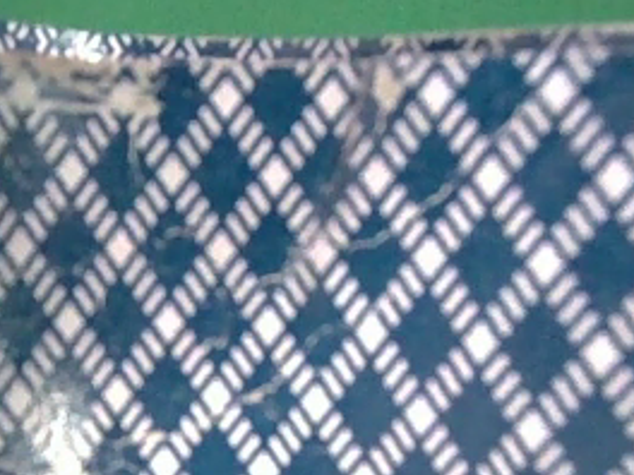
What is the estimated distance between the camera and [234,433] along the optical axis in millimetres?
41

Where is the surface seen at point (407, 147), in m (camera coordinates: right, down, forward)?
(0.003, -0.003, 0.038)

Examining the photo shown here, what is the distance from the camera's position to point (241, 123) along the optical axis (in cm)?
3.8

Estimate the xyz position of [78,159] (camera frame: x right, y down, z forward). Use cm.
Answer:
(-1.0, -0.3, 3.8)

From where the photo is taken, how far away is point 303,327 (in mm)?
40

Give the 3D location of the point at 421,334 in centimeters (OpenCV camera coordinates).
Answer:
(0.4, 0.4, 4.0)

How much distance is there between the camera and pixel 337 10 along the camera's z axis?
24.6 centimetres

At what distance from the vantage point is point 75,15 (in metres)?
0.242

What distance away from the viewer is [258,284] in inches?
1.58

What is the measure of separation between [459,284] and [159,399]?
0.014 m

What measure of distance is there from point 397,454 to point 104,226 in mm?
16

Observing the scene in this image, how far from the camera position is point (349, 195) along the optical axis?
0.127ft

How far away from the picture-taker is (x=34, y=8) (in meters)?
0.242

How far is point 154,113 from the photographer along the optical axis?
3.8 centimetres
